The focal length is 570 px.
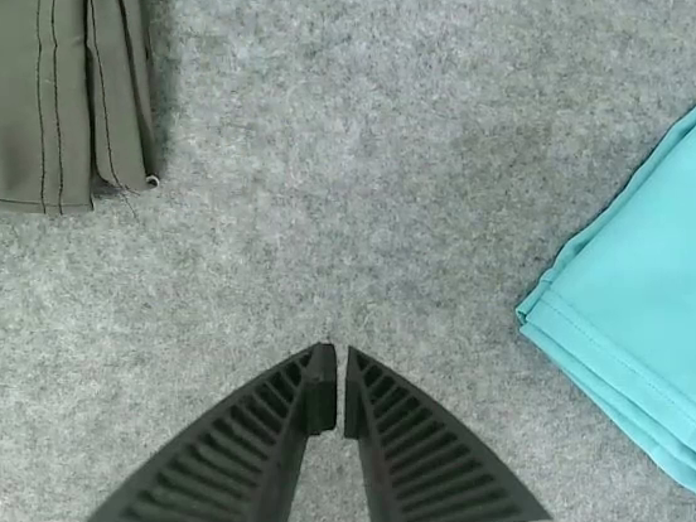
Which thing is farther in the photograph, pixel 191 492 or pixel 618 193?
pixel 618 193

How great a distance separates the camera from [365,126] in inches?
10.69

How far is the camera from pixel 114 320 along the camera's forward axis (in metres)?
0.27

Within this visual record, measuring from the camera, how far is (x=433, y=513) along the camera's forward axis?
0.273 ft

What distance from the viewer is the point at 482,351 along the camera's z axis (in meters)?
0.28

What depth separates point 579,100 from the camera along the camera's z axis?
280 millimetres

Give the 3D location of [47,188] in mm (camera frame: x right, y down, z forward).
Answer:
(-134, -32, 261)

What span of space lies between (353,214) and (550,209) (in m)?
0.10

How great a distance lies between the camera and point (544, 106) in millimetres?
278

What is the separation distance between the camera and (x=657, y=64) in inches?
11.13

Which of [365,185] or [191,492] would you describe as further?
[365,185]

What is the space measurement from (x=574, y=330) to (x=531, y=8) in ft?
0.52

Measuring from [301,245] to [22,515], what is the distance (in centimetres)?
17.8

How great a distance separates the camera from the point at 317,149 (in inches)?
10.64

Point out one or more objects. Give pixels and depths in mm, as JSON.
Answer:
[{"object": "folded teal shirt", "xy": [665, 332], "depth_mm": 268}]

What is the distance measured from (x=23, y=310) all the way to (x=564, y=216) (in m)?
0.26

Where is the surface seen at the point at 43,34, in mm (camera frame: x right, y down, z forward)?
(-134, -100, 259)
